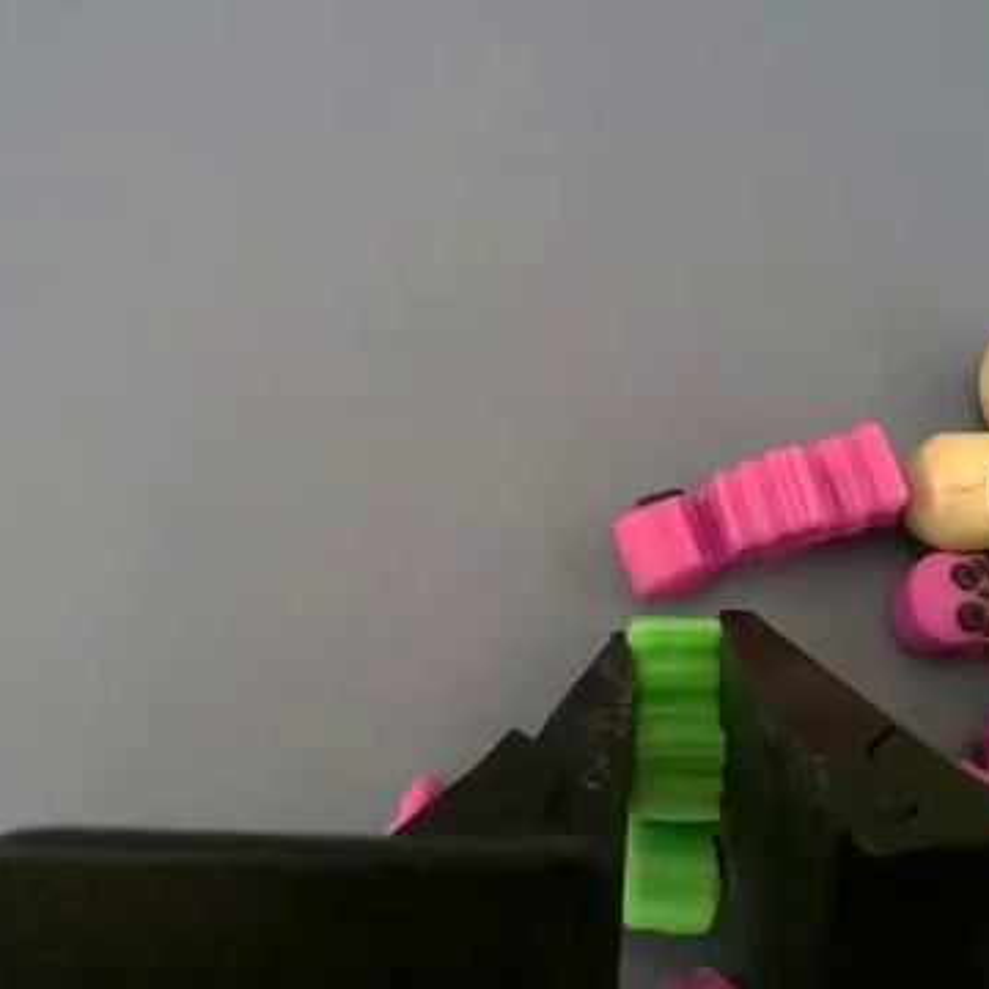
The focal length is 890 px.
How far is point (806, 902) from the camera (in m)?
0.06
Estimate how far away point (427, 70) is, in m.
0.14
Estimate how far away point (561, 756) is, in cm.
6.9
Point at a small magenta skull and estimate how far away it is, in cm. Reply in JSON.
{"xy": [949, 603], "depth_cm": 10.2}
